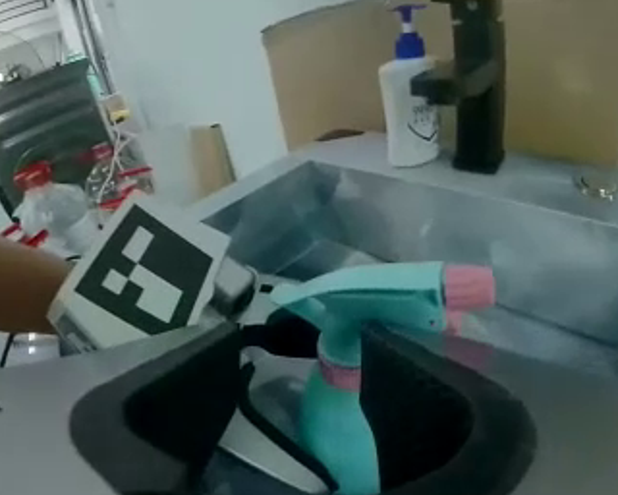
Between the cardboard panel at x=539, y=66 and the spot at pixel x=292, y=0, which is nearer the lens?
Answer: cardboard panel at x=539, y=66
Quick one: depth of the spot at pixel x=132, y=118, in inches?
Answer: 66.3
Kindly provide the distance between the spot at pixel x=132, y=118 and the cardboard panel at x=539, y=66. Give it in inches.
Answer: 85.6
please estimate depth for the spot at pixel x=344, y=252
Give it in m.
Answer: 0.438
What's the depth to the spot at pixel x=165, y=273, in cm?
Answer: 13.9
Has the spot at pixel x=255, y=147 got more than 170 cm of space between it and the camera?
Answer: no
